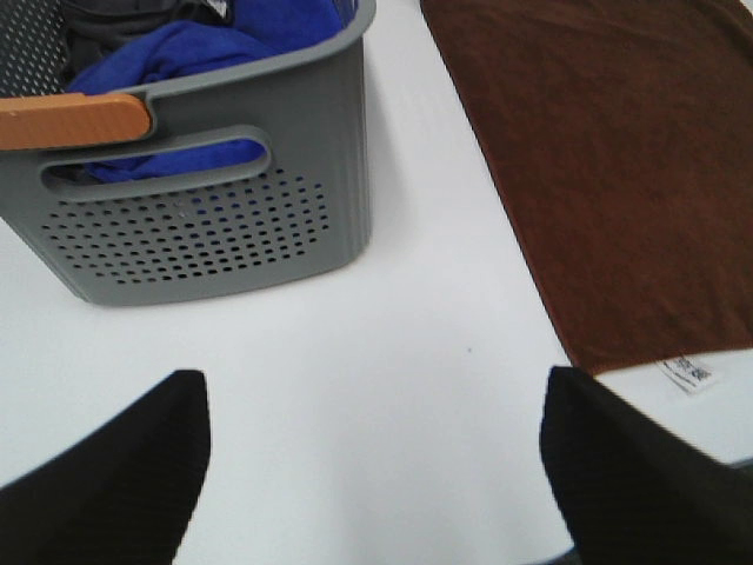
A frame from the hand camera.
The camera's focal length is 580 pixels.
The lateral offset of the orange grip at pixel (x=59, y=120) from the gripper fingertips is 14.3 centimetres to the left.
Viewed through the wrist-mounted camera, the orange grip at pixel (x=59, y=120) is displaced vertically from the gripper's boresight by 3.5 centimetres up.
From where the picture was taken, the orange grip at pixel (x=59, y=120) is about 27.1 centimetres away.
